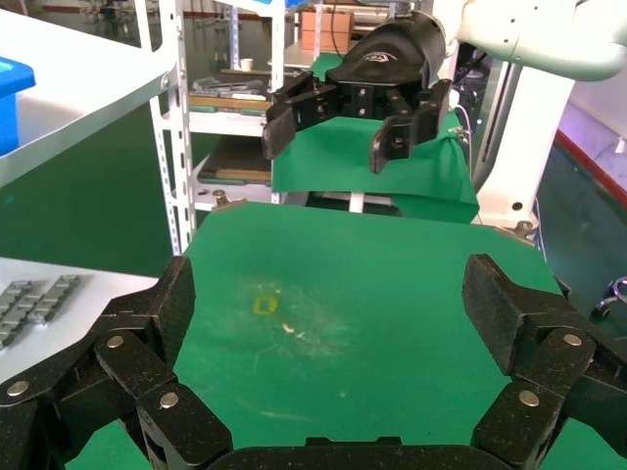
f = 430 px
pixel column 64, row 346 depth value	68.2 cm
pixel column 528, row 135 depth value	221.3 cm
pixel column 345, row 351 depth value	55.5 cm
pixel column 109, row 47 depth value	63.8 cm
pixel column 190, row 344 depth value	54.3 cm
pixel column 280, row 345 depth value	55.4 cm
